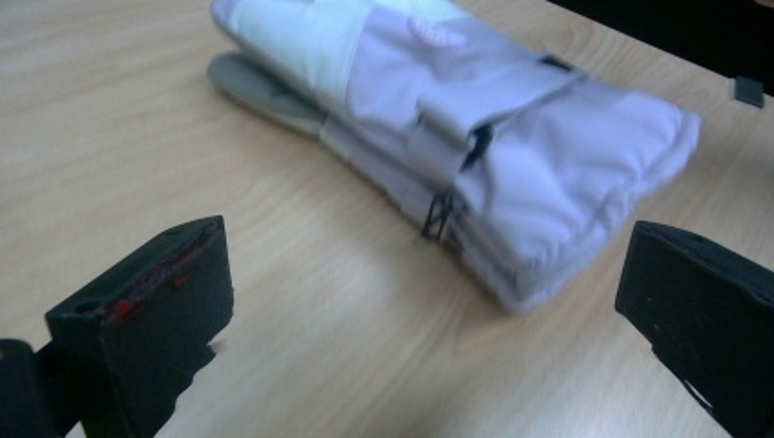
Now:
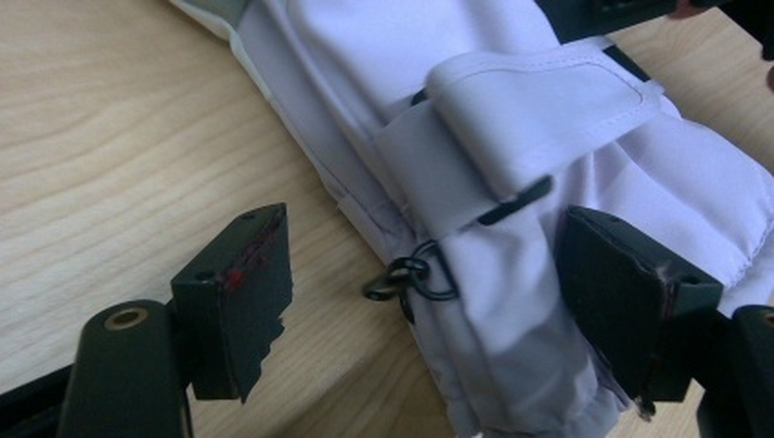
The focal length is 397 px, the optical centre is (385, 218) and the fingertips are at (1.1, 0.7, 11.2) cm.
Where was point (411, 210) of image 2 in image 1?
[438, 183]
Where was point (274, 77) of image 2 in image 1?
[348, 145]
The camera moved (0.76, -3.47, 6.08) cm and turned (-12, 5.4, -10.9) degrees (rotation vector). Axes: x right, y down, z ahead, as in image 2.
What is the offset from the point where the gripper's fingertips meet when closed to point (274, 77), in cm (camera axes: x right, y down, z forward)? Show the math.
Match in image 1: (348, 145)
Lens distortion: small
With the camera's turn undone = (348, 145) rotated by (12, -5.4, 10.9) degrees = (330, 43)
Shift in x = 330 - 274 = 56 px
Pixels from centre = 330 - 385 = -55 px
Depth = (focal length * move right - pixels from centre * move ahead) / shift = (397 * 0.76 - (-55) * 6.08) / 56 = (301.72 - (-334.4)) / 56 = 636.12 / 56 = 11.4 cm
Right of the camera = (x - centre x) * depth / focal length = (274 - 385) * 11.4 / 397 = -3.2 cm
Down from the camera = (y - centre y) * depth / focal length = (77 - 218) * 11.4 / 397 = -4.0 cm
From the fingertips = (right, down, depth) - fingertips = (-3.2, -4.0, 11.4) - (1.1, 0.7, 11.2) = (-4.3, -4.7, 0.2) cm
Between the fingers? no
